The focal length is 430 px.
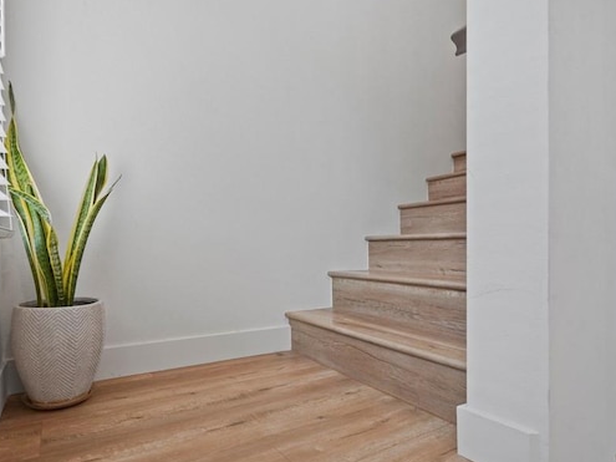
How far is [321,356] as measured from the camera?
1.66 m

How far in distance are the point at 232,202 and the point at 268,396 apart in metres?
0.80

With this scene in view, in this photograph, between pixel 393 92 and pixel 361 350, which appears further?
pixel 393 92

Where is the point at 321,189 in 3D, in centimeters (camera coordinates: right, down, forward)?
(6, -19, 203)

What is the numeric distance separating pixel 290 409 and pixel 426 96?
6.22 feet

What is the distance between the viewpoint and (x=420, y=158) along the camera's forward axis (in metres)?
2.42

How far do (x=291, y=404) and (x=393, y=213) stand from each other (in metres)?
1.27

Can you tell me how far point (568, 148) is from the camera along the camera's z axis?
859 mm

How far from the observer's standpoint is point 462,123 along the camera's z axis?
2651mm

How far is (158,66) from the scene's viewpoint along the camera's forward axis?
5.37 ft

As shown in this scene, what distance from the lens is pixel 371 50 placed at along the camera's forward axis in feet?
7.36

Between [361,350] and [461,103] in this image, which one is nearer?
[361,350]

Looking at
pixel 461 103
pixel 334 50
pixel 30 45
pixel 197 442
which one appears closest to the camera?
pixel 197 442

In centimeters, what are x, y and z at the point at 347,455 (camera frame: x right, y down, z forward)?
(9, 50, 97)

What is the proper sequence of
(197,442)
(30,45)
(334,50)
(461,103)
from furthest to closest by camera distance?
(461,103) → (334,50) → (30,45) → (197,442)

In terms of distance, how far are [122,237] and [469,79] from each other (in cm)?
123

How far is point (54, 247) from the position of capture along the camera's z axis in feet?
3.98

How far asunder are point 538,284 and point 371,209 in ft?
4.55

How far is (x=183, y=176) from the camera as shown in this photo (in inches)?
66.2

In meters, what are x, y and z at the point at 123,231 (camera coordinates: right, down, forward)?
(-0.67, 0.00, 1.55)

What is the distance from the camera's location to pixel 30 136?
1425 millimetres

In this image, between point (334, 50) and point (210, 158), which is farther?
point (334, 50)

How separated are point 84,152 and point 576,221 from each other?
58.4 inches
